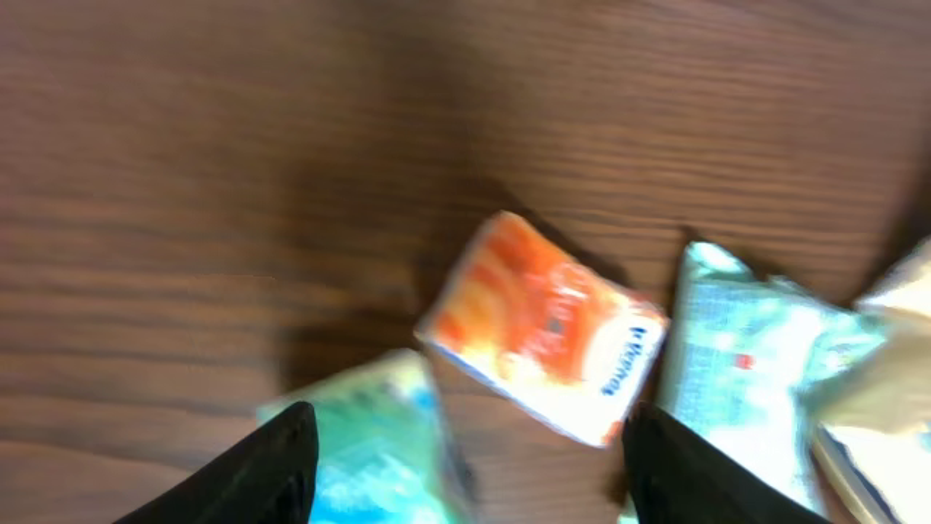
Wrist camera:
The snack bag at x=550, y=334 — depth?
The camera is 165 mm from the snack bag at x=550, y=334.

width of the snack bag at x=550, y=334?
That'd be about 53 mm.

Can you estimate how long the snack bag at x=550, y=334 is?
79 mm or so.

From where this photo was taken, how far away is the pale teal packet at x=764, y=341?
It's 178 mm away.

